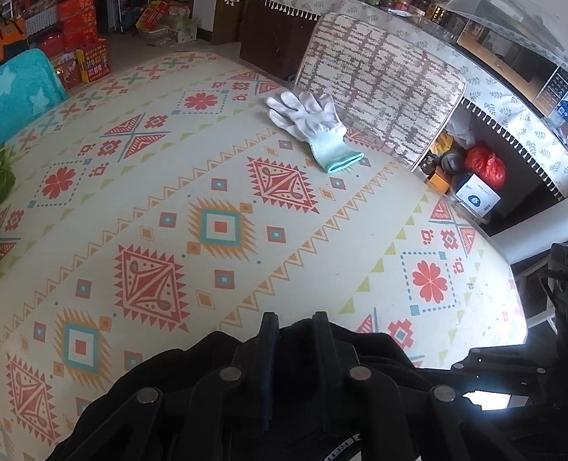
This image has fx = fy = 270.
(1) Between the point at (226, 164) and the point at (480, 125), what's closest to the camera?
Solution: the point at (226, 164)
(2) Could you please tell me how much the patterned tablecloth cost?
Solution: Sorry, the photo can't show that.
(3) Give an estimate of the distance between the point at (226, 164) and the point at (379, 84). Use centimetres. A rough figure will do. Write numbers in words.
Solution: fifty-one centimetres
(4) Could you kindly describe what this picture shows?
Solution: It shows a table with a patterned cloth, with pale gloves and something black on it, a patterned chair beside it, a cluttered shelf behind, and black gripper parts at the lower edge.
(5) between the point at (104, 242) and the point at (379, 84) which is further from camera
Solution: the point at (379, 84)
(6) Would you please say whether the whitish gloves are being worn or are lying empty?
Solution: They are lying empty, with nobody wearing them.
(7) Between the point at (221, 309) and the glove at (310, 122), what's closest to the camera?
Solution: the point at (221, 309)
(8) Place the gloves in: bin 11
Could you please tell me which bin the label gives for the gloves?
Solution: Bin 11.
